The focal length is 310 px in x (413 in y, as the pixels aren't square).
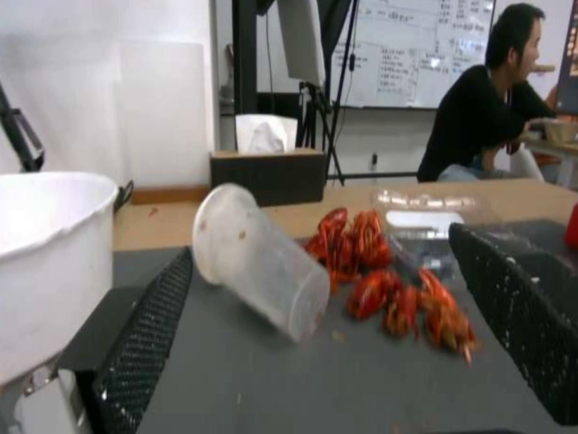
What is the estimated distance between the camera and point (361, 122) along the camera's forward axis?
274.0 cm

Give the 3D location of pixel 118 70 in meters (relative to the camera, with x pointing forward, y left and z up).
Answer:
(0.590, 0.326, 0.210)

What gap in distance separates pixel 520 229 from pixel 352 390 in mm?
472

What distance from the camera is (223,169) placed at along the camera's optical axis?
22.35 inches

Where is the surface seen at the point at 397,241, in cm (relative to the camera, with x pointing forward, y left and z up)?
(43.1, -15.3, -2.6)

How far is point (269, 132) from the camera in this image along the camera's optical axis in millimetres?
631

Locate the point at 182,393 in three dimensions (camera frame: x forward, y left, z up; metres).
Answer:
(0.241, 0.083, -0.104)

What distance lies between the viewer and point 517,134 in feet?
4.98

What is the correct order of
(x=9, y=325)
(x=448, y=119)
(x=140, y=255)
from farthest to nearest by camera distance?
(x=448, y=119), (x=140, y=255), (x=9, y=325)

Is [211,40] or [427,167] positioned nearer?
[211,40]

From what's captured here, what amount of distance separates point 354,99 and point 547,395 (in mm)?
2553

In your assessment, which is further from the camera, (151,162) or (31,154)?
(151,162)

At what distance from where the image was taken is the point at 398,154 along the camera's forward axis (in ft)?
9.50

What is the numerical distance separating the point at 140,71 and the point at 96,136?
0.463 feet

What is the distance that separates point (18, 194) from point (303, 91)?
6.411 feet

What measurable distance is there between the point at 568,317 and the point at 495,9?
326.7 cm

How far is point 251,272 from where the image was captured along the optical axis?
295mm

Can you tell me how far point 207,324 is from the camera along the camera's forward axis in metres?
0.31

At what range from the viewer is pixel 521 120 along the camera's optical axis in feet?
4.92

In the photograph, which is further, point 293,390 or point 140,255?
point 140,255

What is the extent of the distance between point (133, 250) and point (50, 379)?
0.41 meters

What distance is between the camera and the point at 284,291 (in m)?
0.28

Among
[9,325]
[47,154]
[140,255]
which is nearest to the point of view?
[9,325]
